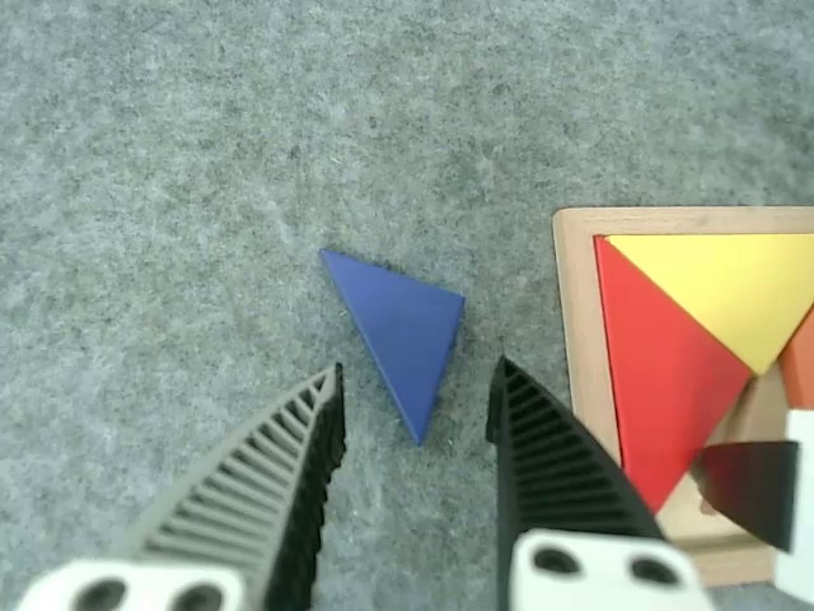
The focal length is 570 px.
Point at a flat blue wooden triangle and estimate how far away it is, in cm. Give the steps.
Pixel: (401, 331)
Endpoints: (368, 348), (465, 299)
Span in the image = sqrt((465 - 368)**2 + (348 - 299)**2) = 109 px
True span ~ 3.4 cm
Depth = focal length * true span / span in the image = 570 * 3.4 / 109 = 17.8 cm
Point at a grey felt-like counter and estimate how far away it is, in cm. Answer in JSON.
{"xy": [154, 152], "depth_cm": 18.7}
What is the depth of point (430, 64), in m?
0.209
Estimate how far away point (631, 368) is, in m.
0.184
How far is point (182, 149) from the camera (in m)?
0.189
